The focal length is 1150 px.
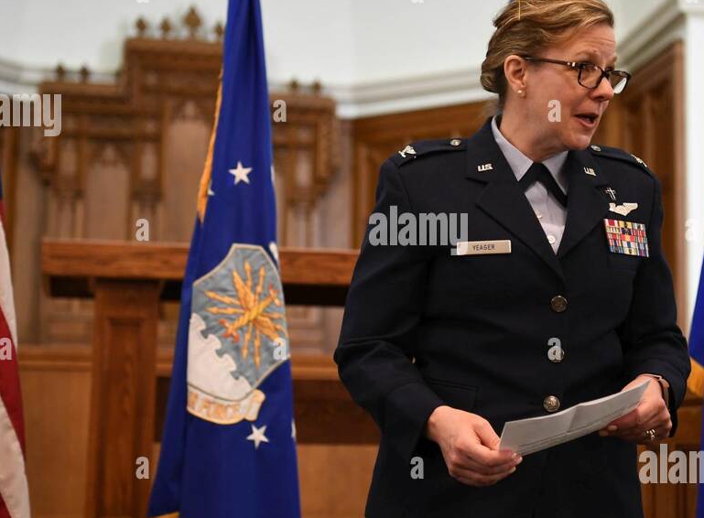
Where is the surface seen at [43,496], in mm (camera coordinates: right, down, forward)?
(-1685, 1301, 6408)

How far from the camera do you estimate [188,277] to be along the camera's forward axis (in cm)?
384

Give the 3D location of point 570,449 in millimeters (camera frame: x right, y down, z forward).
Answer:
(327, 285, 1706)

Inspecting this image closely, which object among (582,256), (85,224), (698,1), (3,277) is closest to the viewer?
(582,256)

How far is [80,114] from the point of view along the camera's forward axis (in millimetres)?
7130

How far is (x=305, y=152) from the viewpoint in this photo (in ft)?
24.3

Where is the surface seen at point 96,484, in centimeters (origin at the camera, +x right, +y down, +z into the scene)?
(-92, 81, 420)

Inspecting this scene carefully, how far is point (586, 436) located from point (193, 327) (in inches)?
88.2

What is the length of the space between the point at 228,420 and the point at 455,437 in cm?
222

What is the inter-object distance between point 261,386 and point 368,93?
3.97 metres

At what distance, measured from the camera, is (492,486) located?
1.67 metres

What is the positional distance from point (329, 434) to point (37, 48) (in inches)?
142

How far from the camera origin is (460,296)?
1.74 metres

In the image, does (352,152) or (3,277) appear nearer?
(3,277)

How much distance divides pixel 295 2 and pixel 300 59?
14.4 inches

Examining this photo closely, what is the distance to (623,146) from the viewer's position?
6543 millimetres

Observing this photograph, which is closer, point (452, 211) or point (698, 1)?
point (452, 211)

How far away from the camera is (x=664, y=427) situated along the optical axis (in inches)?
64.6

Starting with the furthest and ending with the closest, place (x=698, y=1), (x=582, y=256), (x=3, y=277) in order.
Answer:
(x=698, y=1) > (x=3, y=277) > (x=582, y=256)

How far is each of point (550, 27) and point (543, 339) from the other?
1.58 feet

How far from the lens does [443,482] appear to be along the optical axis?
1.68 m

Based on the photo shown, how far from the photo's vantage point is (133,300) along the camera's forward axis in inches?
169

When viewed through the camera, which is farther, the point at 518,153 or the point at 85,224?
the point at 85,224
